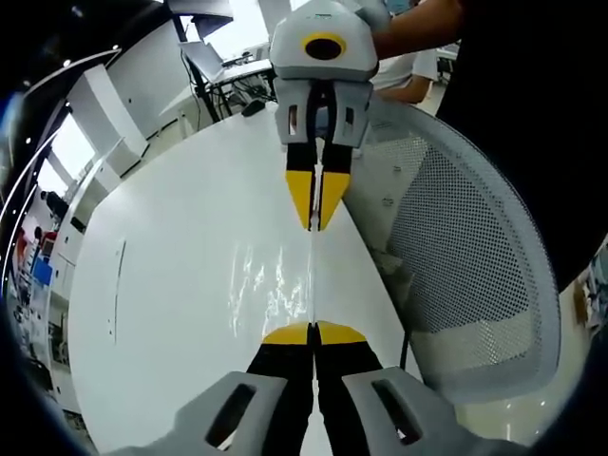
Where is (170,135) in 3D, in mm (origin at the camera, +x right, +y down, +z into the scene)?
(-2802, -1880, 3003)

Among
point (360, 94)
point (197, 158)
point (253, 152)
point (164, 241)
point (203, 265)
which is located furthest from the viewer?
point (197, 158)

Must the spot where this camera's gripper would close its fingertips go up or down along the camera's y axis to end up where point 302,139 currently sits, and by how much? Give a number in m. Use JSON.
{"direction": "up", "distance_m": 0.121}

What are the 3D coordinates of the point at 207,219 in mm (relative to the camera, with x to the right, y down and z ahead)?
(-205, -18, 367)

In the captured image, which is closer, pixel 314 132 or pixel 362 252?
pixel 314 132

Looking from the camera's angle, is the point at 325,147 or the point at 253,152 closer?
the point at 325,147

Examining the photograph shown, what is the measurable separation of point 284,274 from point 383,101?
0.966 ft

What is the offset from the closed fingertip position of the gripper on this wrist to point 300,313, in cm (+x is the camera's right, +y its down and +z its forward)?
(-1.0, 5.9, 12.2)

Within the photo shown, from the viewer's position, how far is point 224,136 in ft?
1.84

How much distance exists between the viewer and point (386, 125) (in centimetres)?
25.3

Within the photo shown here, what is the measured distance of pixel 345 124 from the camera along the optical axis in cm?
14.5

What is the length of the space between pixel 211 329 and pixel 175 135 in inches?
159.82

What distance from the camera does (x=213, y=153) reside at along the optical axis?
51.4 cm

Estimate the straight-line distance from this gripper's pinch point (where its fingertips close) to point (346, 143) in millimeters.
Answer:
125

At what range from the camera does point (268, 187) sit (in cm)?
38.1

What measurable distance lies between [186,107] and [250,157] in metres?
1.98

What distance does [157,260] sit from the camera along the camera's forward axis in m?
0.34

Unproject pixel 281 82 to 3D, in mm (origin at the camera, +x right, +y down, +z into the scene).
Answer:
(-24, -123, 134)

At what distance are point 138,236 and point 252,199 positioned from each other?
1.189 ft

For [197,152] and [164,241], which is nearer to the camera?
[164,241]

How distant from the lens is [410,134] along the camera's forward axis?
22.2cm

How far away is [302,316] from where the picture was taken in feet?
0.80

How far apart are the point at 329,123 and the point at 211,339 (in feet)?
1.03

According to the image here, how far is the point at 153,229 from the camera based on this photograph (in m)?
0.39

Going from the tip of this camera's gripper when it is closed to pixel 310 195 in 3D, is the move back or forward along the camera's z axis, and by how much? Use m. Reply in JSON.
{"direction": "forward", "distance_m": 0.040}

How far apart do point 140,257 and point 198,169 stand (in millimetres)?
286

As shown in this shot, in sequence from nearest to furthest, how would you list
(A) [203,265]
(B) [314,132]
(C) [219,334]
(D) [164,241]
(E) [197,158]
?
(B) [314,132], (C) [219,334], (A) [203,265], (D) [164,241], (E) [197,158]
